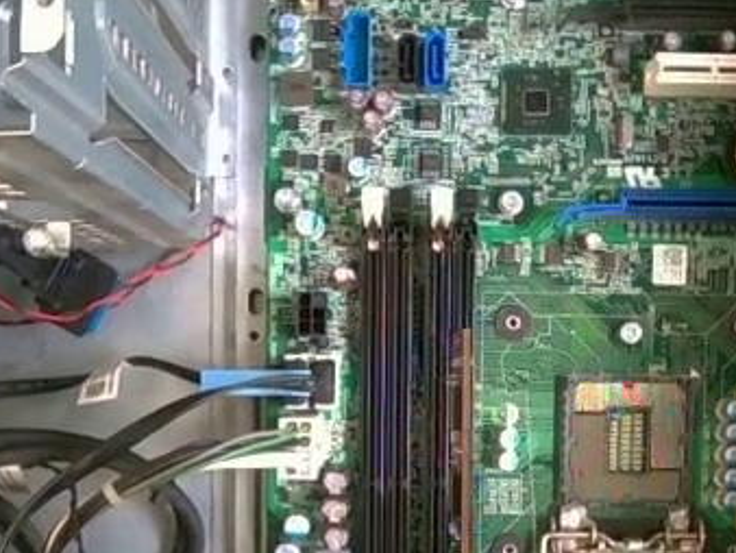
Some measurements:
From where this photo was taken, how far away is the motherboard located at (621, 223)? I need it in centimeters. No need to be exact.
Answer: 28 centimetres
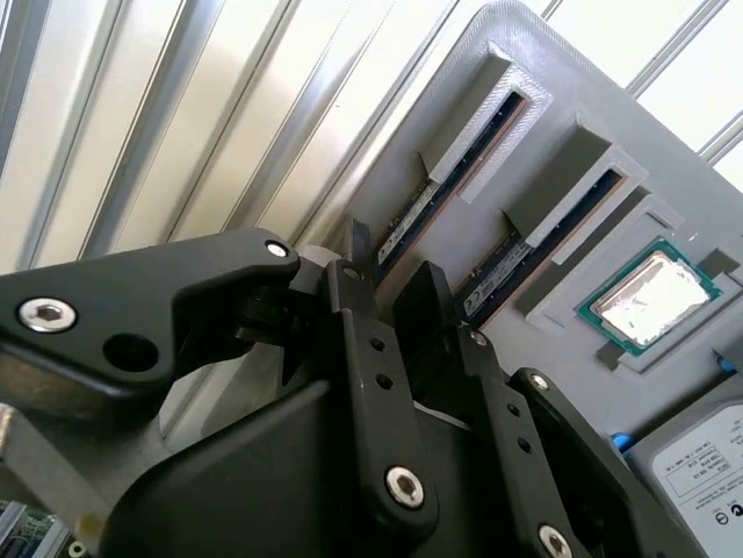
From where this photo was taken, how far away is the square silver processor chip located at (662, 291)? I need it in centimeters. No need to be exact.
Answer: 16 centimetres
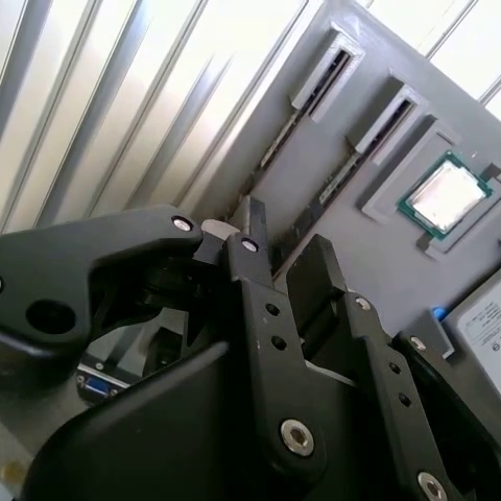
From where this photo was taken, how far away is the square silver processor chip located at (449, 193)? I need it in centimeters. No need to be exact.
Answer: 22 centimetres
